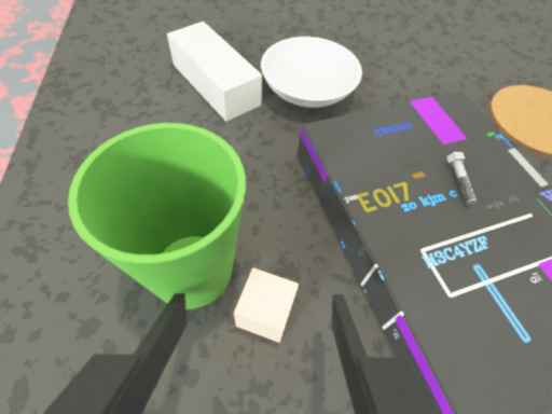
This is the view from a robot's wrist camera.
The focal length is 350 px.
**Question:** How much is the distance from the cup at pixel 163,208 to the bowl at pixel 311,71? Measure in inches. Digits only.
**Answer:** 7.9

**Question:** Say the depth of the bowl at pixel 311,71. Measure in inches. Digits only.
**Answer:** 12.7

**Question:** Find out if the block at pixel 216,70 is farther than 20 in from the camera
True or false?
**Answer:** False.

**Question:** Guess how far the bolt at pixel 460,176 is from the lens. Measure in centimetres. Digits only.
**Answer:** 22.0

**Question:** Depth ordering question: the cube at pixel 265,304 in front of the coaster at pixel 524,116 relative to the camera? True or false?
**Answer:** True.

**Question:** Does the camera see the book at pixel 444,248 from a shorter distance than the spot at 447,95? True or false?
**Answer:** True.

